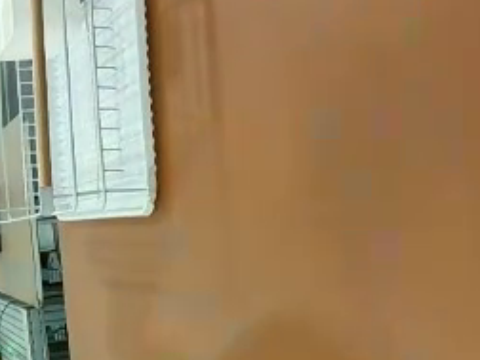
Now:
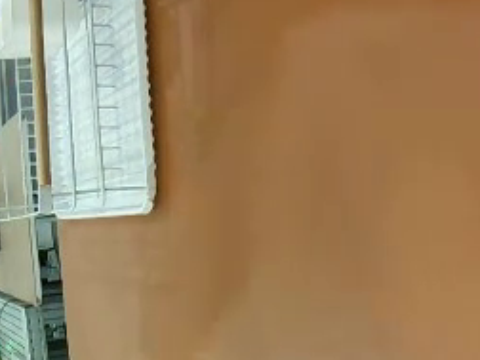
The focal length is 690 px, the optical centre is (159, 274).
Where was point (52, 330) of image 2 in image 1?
[53, 332]
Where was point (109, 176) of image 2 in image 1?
[110, 177]
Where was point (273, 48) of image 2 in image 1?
[273, 51]
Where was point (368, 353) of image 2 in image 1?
[368, 354]
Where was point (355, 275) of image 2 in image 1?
[354, 277]
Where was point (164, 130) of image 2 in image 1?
[165, 132]
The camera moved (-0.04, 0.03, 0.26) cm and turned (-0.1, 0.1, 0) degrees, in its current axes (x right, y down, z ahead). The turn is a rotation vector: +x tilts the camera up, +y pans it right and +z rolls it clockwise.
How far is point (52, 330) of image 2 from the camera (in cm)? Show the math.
In image 1: (53, 332)
Lens distortion: small
Without the rotation = (53, 332) rotated by (0.1, -0.1, 0) degrees = (52, 331)
Shift in y = 331 - 330 = 1 px, too small to triangulate
Depth by eye ≈ 221.4 cm
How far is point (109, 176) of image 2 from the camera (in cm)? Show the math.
In image 1: (110, 177)
Lens distortion: small
Without the rotation = (110, 177) rotated by (0.1, -0.1, 0) degrees = (109, 176)
Shift in x = 109 - 109 = 0 px, too small to triangulate
Depth by eye ≈ 95.6 cm
